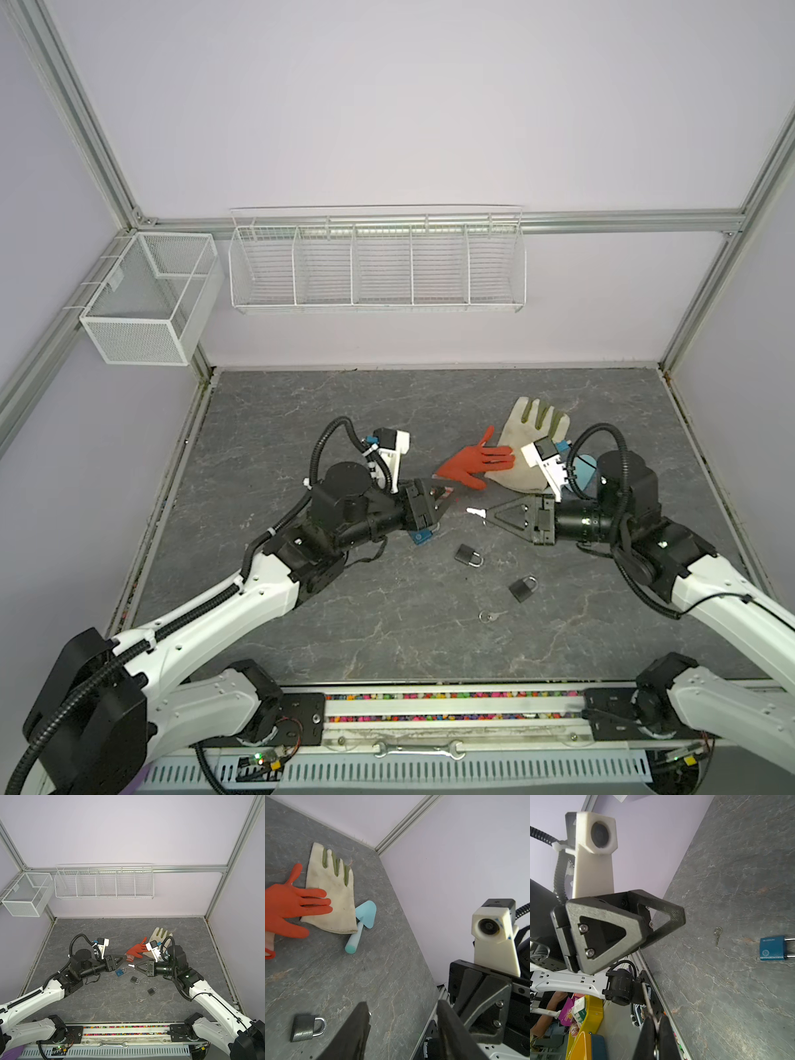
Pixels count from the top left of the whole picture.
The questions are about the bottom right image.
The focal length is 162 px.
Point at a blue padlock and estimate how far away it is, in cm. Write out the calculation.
Pixel: (772, 948)
Opposite edges: (783, 935), (784, 959)
Size in pixels = sqrt((784 - 783)**2 + (959 - 935)**2) = 24 px
Actual size ~ 3.6 cm
Distance = focal length * actual size / size in pixels = 162 * 3.6 / 24 = 24.3 cm
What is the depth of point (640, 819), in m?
0.627
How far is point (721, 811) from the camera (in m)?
0.548
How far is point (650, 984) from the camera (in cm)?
54.4
